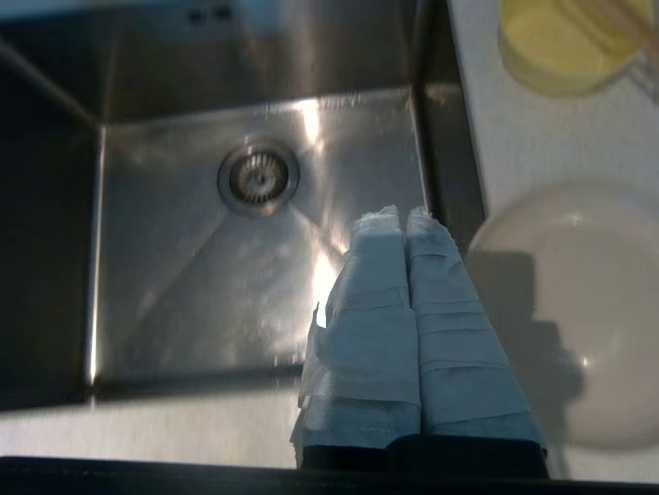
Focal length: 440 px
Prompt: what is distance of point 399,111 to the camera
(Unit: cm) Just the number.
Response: 62.5

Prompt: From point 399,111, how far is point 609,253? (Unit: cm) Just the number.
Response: 37.1

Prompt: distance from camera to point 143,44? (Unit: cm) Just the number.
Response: 52.5

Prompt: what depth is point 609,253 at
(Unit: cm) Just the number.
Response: 33.5

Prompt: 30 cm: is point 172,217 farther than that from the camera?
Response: Yes

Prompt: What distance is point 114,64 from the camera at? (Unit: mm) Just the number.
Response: 553

